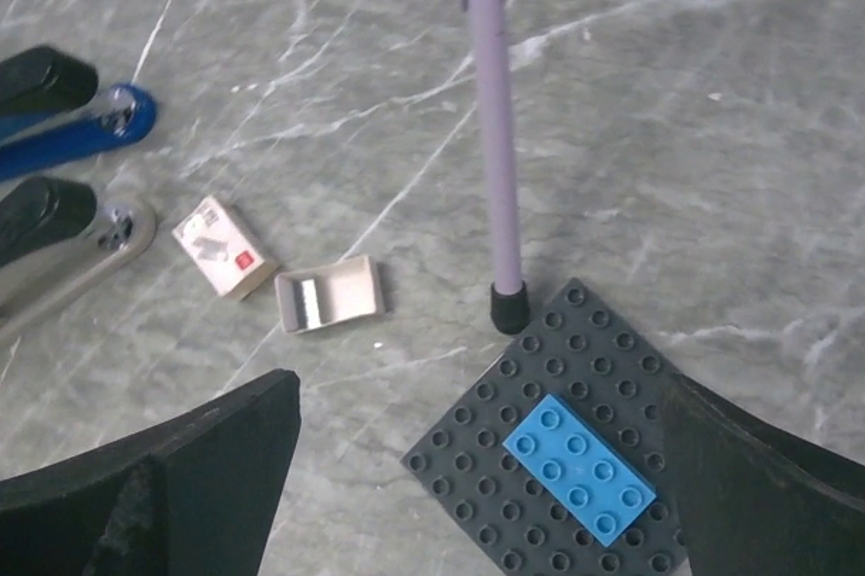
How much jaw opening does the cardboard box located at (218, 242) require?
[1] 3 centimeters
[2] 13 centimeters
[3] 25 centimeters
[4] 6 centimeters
1
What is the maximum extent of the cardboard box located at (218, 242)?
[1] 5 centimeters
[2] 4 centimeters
1
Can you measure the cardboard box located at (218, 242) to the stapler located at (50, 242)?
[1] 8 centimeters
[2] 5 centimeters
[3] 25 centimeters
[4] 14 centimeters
1
